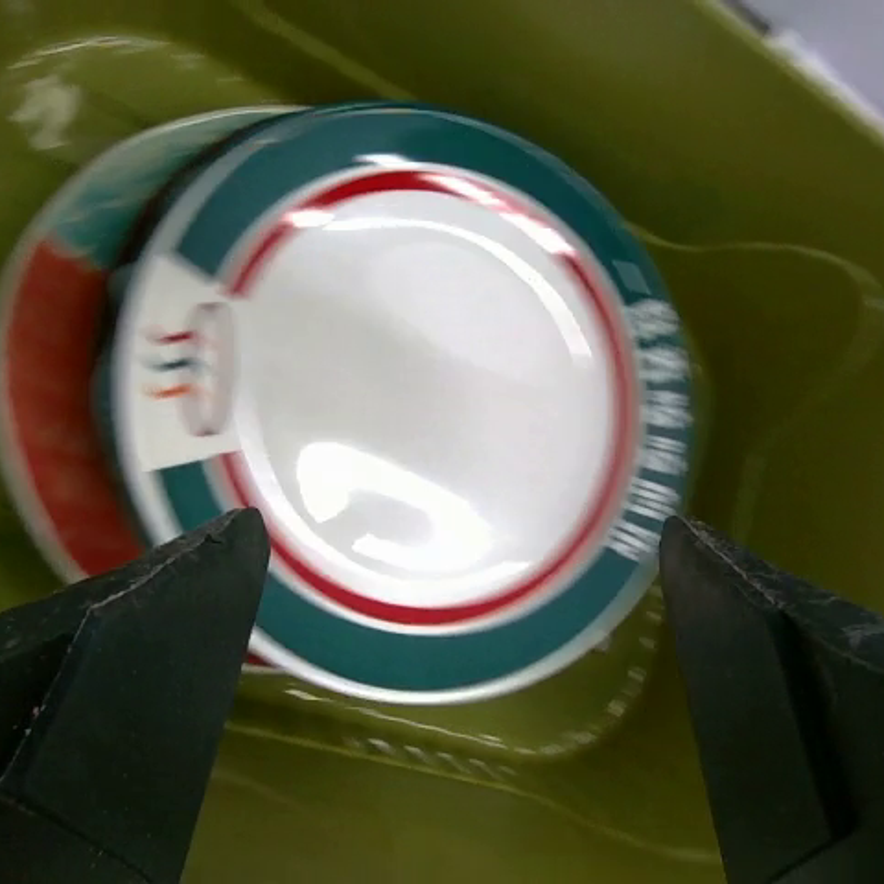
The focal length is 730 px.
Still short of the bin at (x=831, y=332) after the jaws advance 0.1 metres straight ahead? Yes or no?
yes

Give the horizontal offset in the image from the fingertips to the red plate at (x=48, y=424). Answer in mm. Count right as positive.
-135

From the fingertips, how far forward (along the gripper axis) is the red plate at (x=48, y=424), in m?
0.068

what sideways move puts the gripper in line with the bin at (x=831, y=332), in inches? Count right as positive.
6.2

